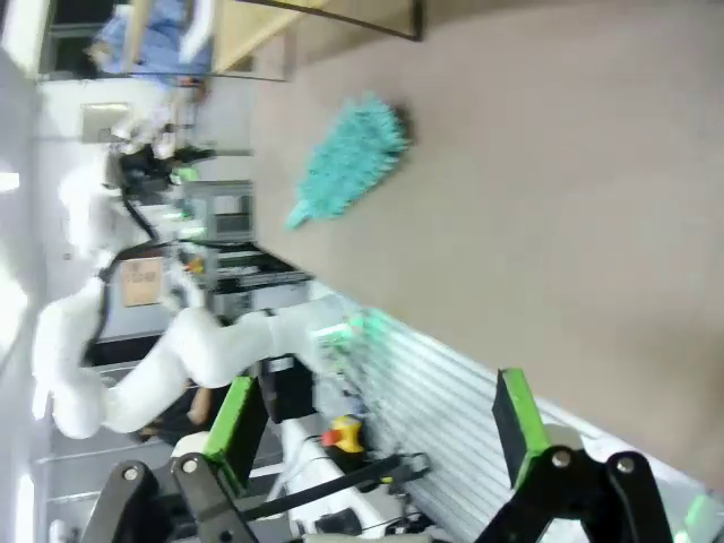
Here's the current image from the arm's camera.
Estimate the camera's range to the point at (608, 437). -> The camera is 45.9cm from the point at (608, 437).
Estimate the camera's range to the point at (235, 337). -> The camera is 85.7cm from the point at (235, 337).
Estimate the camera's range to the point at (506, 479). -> The camera is 61.4cm from the point at (506, 479).
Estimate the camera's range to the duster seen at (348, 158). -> The camera is 57.6cm from the duster seen at (348, 158).
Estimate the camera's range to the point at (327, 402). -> The camera is 112.5cm from the point at (327, 402).
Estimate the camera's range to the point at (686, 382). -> The camera is 26.1cm from the point at (686, 382).
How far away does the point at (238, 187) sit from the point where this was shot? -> Looks like 237.7cm.
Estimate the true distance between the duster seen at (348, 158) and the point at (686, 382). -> Close to 50.4cm.
